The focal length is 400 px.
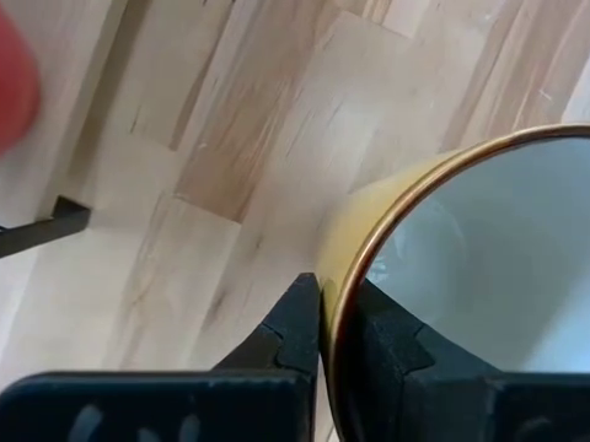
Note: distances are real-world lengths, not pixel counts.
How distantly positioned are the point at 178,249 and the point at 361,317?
144 millimetres

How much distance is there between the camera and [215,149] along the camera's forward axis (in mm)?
200

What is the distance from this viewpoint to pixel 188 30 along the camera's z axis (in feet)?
0.63

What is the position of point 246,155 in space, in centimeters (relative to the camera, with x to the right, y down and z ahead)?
(-2.4, -3.3, 20.1)

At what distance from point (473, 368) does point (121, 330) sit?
0.19m

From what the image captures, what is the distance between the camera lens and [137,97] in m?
0.20

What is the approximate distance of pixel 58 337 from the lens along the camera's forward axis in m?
0.21

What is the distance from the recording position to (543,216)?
4.81 inches

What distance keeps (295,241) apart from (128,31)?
131 mm

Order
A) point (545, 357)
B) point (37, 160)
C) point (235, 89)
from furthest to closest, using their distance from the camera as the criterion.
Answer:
point (235, 89), point (37, 160), point (545, 357)

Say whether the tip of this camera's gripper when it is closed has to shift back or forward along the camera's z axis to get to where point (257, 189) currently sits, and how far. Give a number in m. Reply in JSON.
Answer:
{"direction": "forward", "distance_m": 0.093}

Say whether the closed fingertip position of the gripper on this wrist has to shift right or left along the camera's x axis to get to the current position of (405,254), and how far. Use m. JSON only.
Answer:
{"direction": "right", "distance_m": 0.039}

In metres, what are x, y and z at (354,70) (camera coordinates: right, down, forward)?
(0.030, -0.075, 0.199)

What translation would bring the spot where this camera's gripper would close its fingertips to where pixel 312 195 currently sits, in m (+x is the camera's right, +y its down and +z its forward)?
(-0.002, -0.033, 0.095)

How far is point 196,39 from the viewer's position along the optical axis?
194 mm

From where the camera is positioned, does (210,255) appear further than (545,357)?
Yes

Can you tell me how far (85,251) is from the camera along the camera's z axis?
0.663 ft

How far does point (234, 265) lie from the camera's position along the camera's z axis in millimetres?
206

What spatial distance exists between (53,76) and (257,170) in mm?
93

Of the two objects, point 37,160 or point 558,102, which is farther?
point 558,102

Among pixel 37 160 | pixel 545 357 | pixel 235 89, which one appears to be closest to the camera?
pixel 545 357

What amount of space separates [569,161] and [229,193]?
5.78 inches

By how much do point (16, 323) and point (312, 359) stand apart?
20.6 cm

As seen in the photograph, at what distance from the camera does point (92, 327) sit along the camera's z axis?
206 millimetres

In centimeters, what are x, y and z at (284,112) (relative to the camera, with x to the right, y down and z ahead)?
(-0.5, -5.4, 19.9)

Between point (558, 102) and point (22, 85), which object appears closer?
point (22, 85)

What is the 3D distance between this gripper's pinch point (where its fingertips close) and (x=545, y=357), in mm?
74
